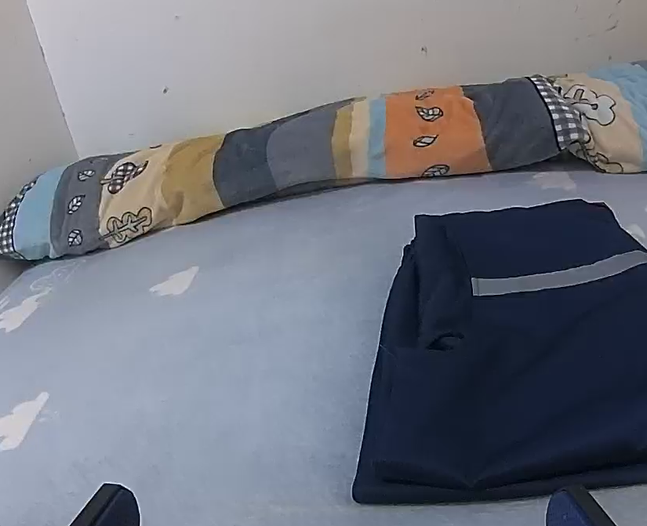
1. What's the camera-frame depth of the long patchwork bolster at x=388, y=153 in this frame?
760mm
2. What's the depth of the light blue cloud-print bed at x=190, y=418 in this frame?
384mm
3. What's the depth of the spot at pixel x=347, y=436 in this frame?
326mm
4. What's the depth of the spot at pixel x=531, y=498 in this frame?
241mm
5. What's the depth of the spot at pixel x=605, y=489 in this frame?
228mm
